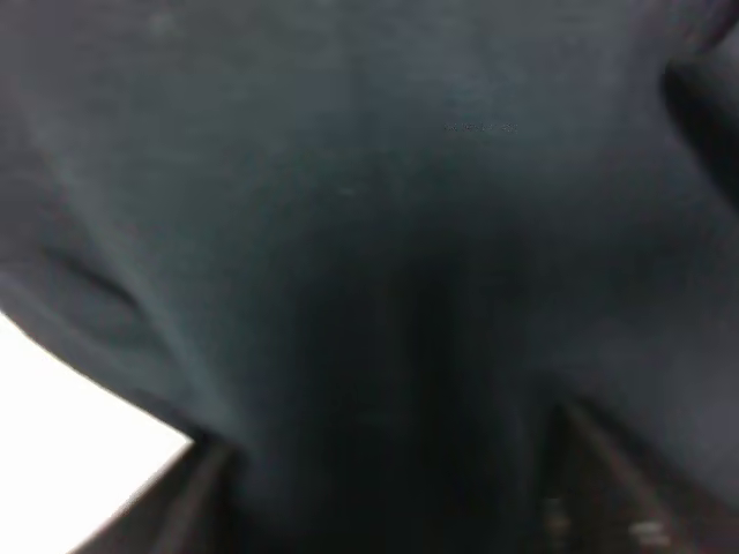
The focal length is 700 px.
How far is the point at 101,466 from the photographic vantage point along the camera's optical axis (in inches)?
4.62

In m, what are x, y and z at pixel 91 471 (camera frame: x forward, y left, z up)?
(0.117, 0.046, -0.033)

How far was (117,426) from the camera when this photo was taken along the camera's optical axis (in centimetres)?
11.9

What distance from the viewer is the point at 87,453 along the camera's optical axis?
11.7 centimetres

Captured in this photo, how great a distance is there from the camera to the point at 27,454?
0.376ft

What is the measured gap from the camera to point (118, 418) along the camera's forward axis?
0.119m

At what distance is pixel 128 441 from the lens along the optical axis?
0.119m

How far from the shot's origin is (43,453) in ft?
0.379

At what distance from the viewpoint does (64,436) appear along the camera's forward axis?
11.6 cm

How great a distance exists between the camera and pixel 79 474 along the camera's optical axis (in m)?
0.116
